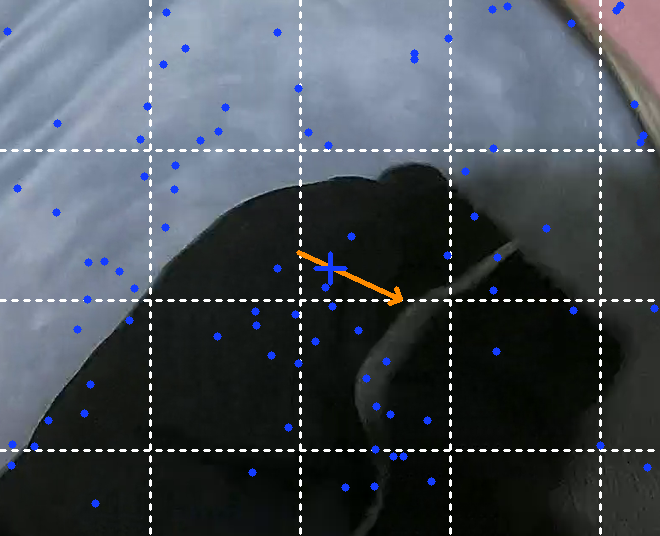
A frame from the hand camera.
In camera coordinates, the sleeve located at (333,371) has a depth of 12.2cm.
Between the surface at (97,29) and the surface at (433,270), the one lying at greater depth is the surface at (97,29).
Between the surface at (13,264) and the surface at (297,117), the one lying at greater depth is the surface at (13,264).
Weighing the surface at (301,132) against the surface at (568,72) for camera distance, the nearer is the surface at (568,72).
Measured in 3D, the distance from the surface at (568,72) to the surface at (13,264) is 25.9cm.
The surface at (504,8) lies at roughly 17.4cm from the camera.
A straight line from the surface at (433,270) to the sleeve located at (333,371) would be 3.5cm long.
